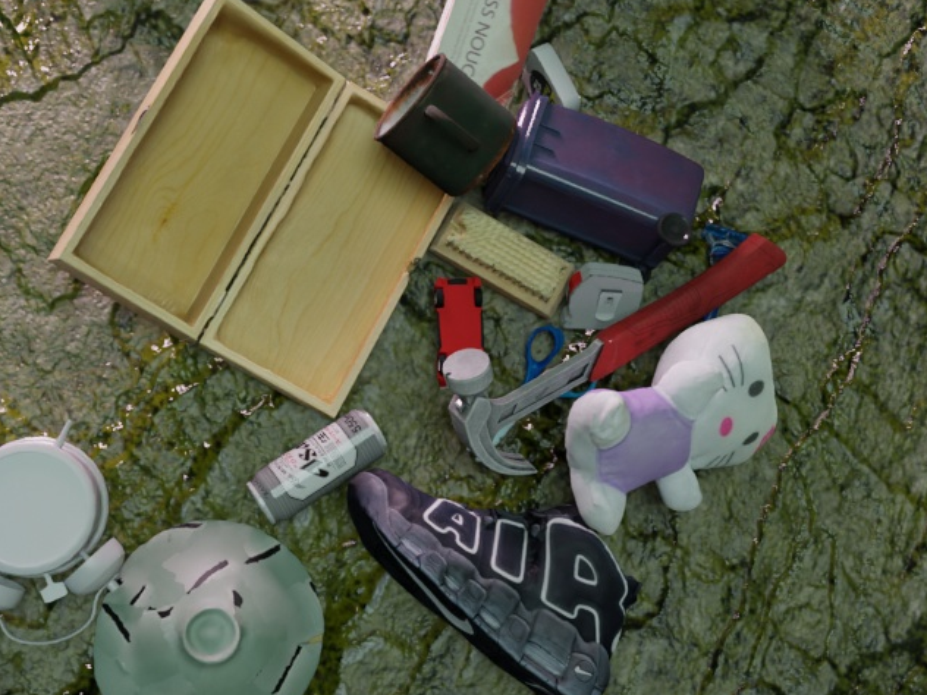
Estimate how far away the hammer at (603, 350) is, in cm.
107.7
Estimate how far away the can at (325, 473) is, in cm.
104.2
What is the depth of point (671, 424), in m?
1.00
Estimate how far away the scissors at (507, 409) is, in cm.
109.7
